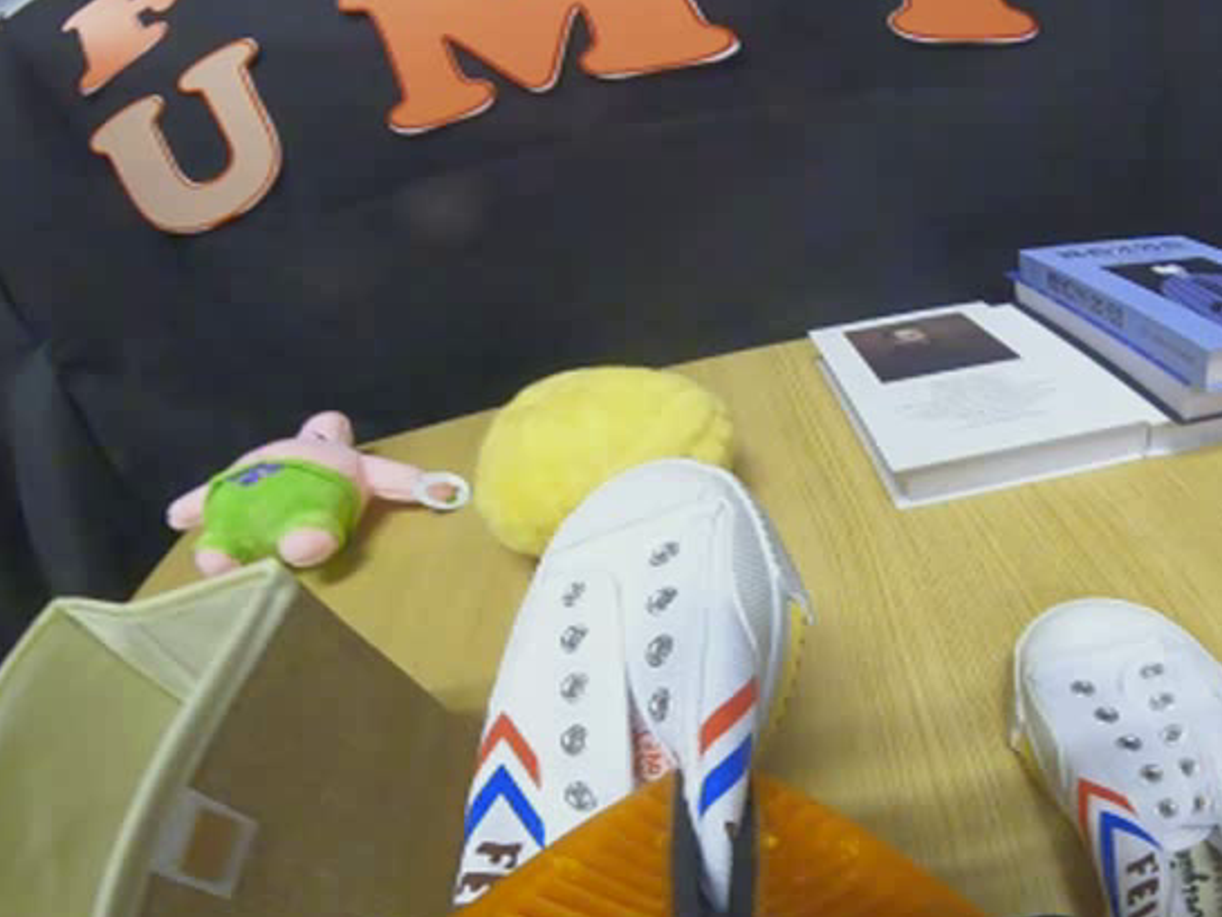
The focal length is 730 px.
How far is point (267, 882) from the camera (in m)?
0.16
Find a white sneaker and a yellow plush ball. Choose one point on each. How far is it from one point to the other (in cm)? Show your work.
White sneaker: pixel (1131, 727), depth ≈ 22.1 cm
Yellow plush ball: pixel (602, 418), depth ≈ 40.1 cm
Offset across the image ≈ 25.8 cm
Depth offset = 40.1 − 22.1 = 18.0 cm
Total distance = √(offset across the image² + depth offset²) = √(25.8² + 18.0²) = 31.5 cm
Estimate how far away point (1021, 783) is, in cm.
25.3
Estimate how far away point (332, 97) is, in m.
0.58
